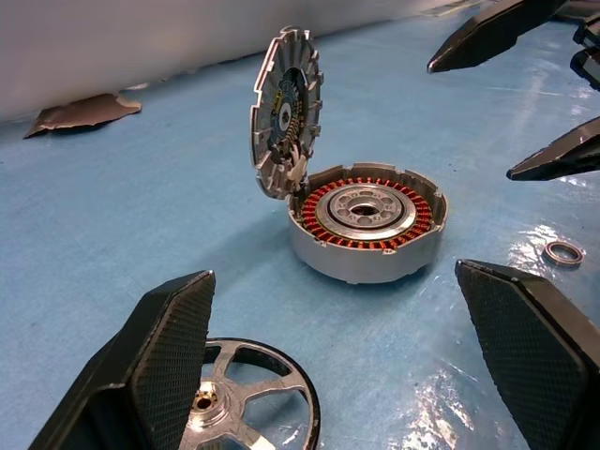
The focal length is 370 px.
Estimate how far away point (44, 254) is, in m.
0.26
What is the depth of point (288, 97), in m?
0.19
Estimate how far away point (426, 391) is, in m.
0.17
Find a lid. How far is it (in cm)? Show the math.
Location: (284, 114)
Edge pixels: (279, 198), (292, 27)
Span in the image = sqrt((292 - 279)^2 + (198 - 27)^2) = 171 px
True span: about 8.6 cm
Depth = focal length * true span / span in the image = 370 * 8.6 / 171 = 18.6 cm
